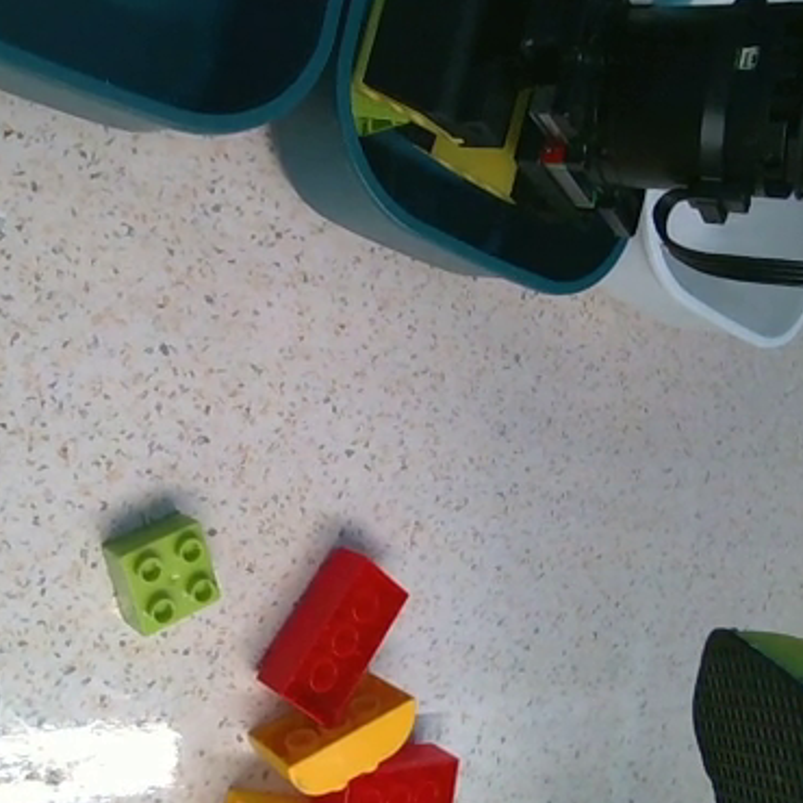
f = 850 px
**Question:** Can you confirm whether the gripper is to the right of the larger light green plastic brick seen at x=161, y=563?
**Answer:** yes

**Question:** which way does the red lego seen at x=335, y=632 need to move to get to the larger light green plastic brick seen at x=161, y=563? left or right?
**Answer:** left

